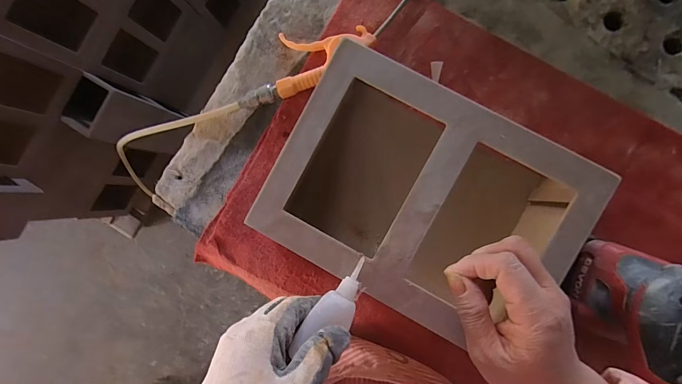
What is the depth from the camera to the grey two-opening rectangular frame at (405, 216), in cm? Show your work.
Edge pixels: (295, 125), (565, 276)
Actual size across the view ≈ 33.5 cm
Size in the image = √((565 − 295)² + (276 − 125)²) = 309 px
Focal length ≈ 330 px
Distance = focal length × actual size / size in the image = 330 × 33.5 / 309 = 35.8 cm
